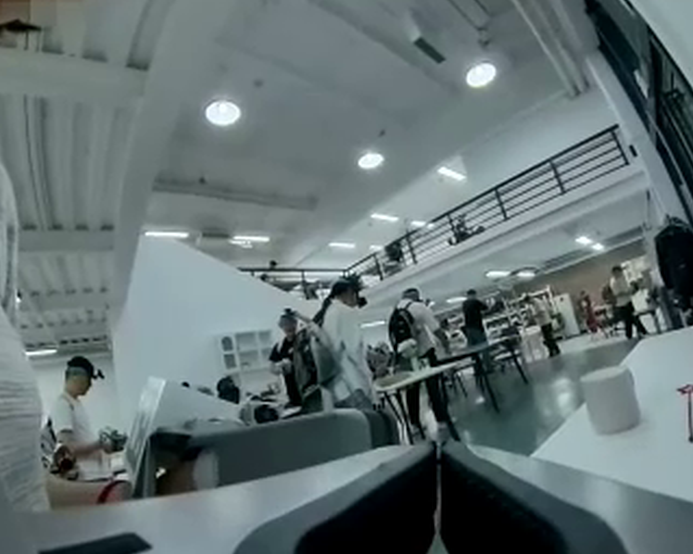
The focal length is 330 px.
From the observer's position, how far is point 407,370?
2.650 m

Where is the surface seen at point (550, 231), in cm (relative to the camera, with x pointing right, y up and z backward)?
(344.5, 82.0, -483.9)

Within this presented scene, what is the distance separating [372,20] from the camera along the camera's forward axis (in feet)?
12.569

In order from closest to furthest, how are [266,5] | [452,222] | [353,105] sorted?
1. [266,5]
2. [353,105]
3. [452,222]

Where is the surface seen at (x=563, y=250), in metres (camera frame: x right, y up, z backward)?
(3.688, 0.479, -4.789)

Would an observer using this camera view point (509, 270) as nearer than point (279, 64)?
No

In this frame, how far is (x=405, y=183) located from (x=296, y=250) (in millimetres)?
2958

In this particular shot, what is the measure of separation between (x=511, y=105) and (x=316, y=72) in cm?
329.4

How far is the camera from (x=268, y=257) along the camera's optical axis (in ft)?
25.656

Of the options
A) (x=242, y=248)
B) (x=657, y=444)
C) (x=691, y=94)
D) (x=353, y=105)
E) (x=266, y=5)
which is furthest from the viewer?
(x=242, y=248)

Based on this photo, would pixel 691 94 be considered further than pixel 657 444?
Yes

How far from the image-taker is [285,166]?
6266 millimetres

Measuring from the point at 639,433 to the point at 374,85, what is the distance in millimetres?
5569

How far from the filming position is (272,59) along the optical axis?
170.60 inches

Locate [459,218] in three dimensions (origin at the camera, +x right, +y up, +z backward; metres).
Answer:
(2.165, 1.170, -6.066)

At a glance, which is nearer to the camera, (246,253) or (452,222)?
(452,222)

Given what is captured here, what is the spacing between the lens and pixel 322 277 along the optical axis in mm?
7405

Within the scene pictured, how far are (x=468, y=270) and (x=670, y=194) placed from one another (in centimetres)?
373.7

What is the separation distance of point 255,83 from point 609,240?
6182 millimetres

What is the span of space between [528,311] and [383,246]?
11.185 feet

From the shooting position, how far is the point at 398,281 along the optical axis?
22.268 feet

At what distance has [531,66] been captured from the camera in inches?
175.44

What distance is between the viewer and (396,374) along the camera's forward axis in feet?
8.427
